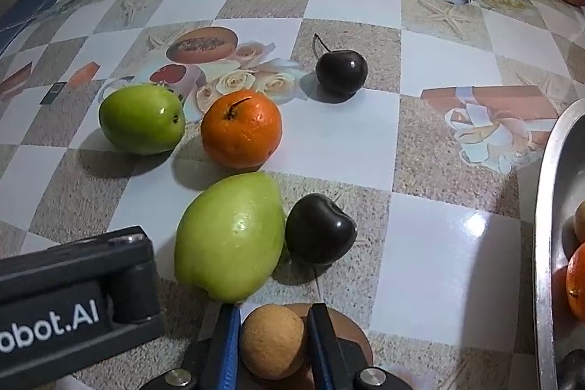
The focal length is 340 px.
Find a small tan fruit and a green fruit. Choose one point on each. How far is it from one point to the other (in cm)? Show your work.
Small tan fruit: at (272, 332), depth ≈ 10.8 cm
Green fruit: at (230, 233), depth ≈ 11.1 cm
Gap in the image plane ≈ 3.6 cm
Depth gap = 11.1 − 10.8 = 0.3 cm
Straight-line distance = √(gap in the image plane² + depth gap²) = √(3.6² + 0.3²) = 3.6 cm
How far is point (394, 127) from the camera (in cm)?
15.6
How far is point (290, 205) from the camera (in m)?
0.149
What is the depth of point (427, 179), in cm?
14.3
